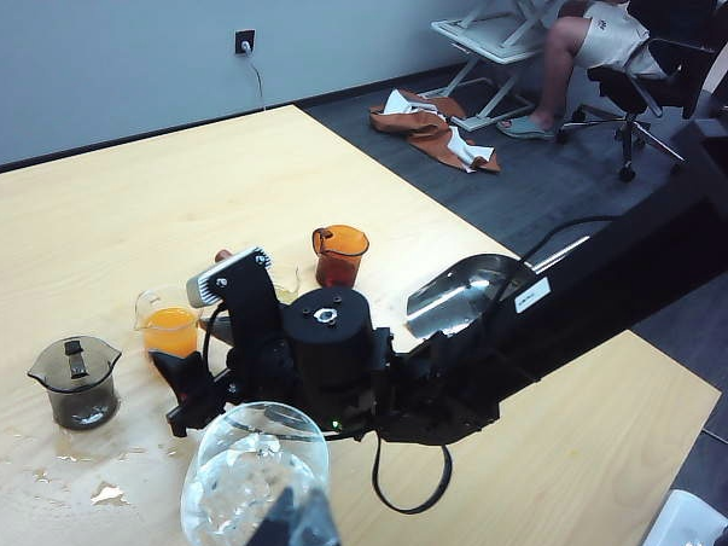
how much further does the gripper need to advance to be level with the emptied measuring cup at (74, 367)
(A) 83.0 cm
(B) 19.6 cm
(C) 51.4 cm
(D) 31.8 cm
D
Would you need to slide right to line up with the emptied measuring cup at (74, 367)?
(A) No
(B) Yes
A
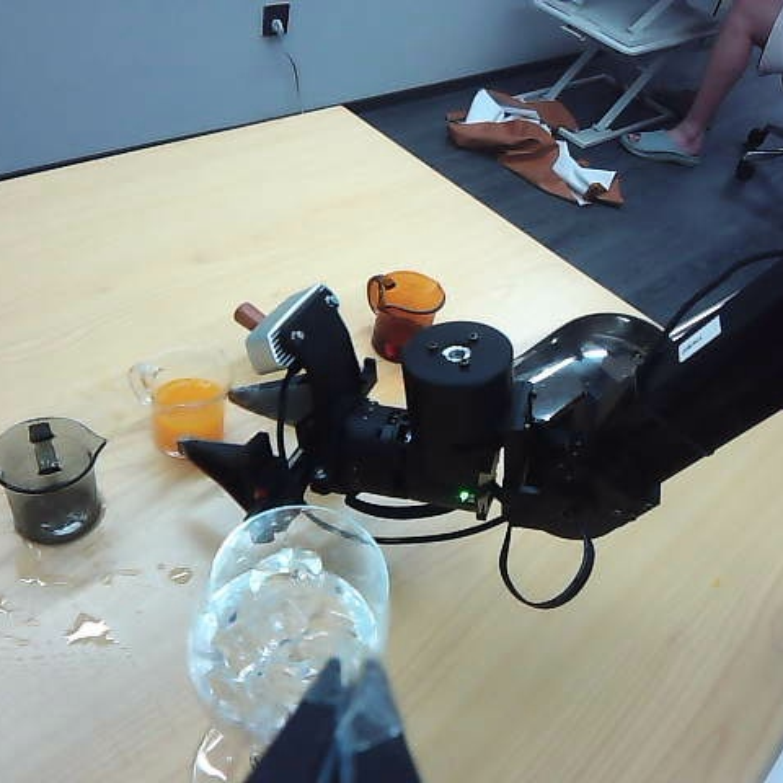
how much further does the gripper need to advance to be level with the emptied measuring cup at (41, 460)
(A) 16.0 cm
(B) 33.1 cm
B
Would you need to slide right to line up with the emptied measuring cup at (41, 460)?
(A) No
(B) Yes
A
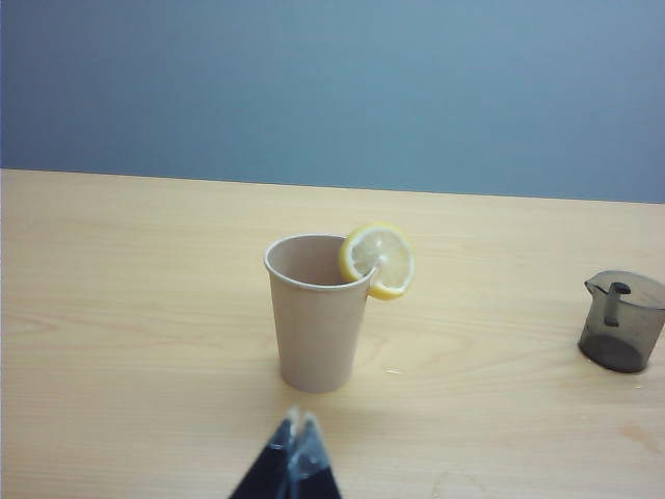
how much further does the gripper need to advance to be level with the emptied measuring cup
(A) 34.9 cm
(B) 21.9 cm
(C) 13.7 cm
B
Would you need to slide right to line up with the emptied measuring cup?
(A) Yes
(B) No
A
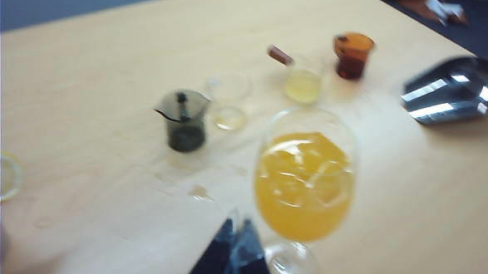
how much further does the gripper need to advance to be level with the emptied measuring cup at (184, 107)
(A) 36.2 cm
(B) 79.9 cm
(C) 53.8 cm
A
Would you need to slide right to line up with the orange juice at (303, 182)?
(A) No
(B) Yes
B
